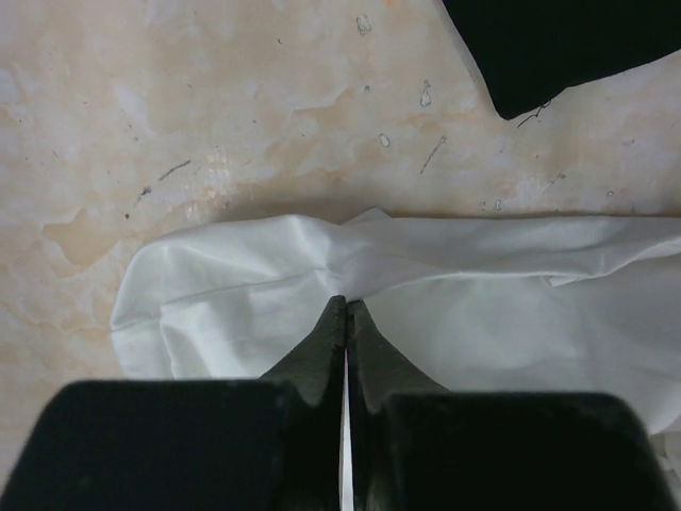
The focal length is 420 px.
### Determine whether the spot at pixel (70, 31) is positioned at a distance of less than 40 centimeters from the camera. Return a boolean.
true

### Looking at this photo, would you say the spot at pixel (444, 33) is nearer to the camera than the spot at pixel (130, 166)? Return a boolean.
true

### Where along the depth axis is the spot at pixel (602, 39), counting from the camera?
15.6 centimeters

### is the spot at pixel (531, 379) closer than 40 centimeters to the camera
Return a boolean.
true

